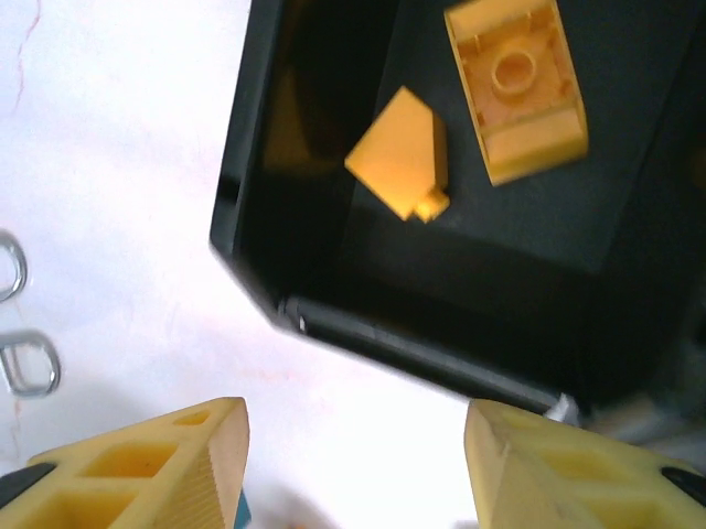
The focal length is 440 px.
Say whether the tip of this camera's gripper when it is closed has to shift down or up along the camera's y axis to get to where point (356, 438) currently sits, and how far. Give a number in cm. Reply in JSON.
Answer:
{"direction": "down", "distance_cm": 4.8}

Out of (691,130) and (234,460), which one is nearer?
(234,460)

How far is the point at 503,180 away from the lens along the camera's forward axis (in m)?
0.162

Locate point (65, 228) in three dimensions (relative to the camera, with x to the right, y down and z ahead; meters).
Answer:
(-0.168, -0.021, 0.253)

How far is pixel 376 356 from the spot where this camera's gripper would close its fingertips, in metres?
0.063

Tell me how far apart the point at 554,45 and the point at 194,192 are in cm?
16.7

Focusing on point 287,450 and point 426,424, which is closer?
point 426,424

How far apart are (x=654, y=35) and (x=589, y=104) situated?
0.026m

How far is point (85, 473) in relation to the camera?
6.2cm

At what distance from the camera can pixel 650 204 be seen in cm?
12.5

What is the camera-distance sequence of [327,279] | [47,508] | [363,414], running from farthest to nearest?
[363,414], [327,279], [47,508]

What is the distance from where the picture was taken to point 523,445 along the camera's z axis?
71 millimetres

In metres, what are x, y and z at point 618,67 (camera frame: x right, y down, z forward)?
(0.090, -0.066, 0.144)

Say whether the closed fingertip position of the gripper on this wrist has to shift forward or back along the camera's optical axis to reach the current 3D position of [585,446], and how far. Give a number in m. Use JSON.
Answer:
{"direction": "back", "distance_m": 0.023}

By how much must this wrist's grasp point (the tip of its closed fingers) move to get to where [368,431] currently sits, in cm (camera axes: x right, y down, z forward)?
(0.7, 4.4, 10.6)

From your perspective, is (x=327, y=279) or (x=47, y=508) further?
(x=327, y=279)

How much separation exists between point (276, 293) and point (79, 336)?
183mm

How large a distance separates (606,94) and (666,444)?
0.365ft

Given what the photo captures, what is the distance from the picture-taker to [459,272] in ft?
0.567

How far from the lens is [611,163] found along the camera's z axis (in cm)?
14.9

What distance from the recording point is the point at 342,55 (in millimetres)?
140

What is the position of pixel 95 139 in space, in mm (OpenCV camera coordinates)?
(-140, -69, 235)

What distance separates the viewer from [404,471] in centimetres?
19.7

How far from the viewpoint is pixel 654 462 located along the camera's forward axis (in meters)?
0.066

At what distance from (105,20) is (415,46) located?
0.166 m

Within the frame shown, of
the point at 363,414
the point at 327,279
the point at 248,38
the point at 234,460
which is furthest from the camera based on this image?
the point at 363,414

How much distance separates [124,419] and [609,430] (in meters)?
0.256
